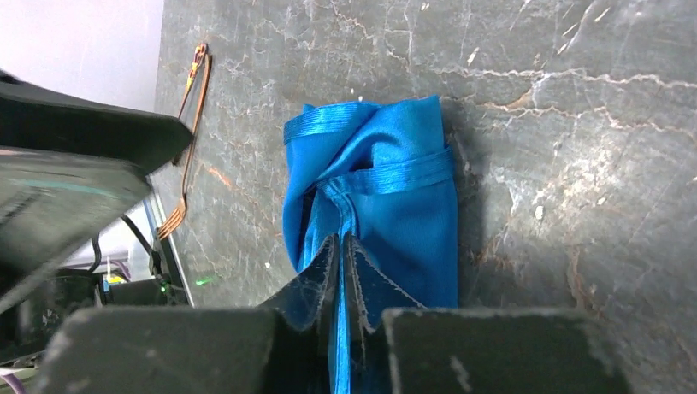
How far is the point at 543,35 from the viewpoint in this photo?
10.2cm

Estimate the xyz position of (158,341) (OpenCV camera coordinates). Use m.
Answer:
(-0.017, 0.013, 0.032)

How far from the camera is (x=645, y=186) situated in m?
0.085

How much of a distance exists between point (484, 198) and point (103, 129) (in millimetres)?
155

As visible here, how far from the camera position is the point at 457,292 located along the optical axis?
0.127 metres

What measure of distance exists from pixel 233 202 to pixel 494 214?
0.711 feet

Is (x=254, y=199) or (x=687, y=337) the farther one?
(x=254, y=199)

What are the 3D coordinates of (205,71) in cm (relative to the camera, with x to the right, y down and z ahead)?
(-12.4, -10.9, 32.0)

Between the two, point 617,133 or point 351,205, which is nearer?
point 617,133

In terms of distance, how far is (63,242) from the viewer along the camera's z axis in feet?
0.427

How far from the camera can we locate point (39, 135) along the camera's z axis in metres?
0.156

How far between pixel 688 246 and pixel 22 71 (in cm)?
65.5

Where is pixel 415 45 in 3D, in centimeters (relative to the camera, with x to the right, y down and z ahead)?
(2.5, -5.6, 13.8)

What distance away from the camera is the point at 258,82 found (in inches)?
9.55

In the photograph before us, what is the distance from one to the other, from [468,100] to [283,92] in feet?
0.416

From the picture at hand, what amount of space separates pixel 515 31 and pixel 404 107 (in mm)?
38

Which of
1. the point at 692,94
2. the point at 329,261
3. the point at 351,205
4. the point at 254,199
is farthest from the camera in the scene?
the point at 254,199

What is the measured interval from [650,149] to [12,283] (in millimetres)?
203

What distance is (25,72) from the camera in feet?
1.557

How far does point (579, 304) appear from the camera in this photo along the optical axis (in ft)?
0.319

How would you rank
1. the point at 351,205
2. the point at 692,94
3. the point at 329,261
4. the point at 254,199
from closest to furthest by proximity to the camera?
the point at 692,94
the point at 329,261
the point at 351,205
the point at 254,199

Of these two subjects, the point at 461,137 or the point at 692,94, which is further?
the point at 461,137

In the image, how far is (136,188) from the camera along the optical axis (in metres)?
0.123
